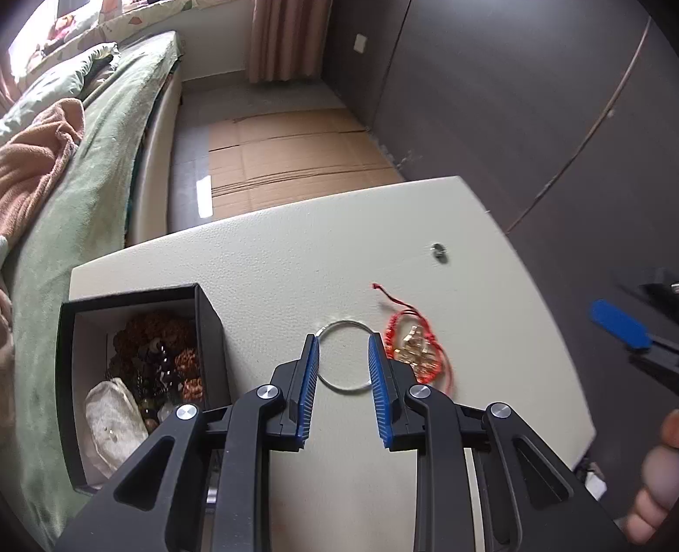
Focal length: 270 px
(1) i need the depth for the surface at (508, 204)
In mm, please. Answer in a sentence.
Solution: The depth is 571 millimetres.
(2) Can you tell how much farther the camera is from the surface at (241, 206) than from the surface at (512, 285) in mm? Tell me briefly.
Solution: 556 millimetres, approximately.
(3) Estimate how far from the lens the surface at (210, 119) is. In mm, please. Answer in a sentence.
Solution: The camera is 1005 millimetres from the surface at (210, 119).
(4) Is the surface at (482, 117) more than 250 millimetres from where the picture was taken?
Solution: yes
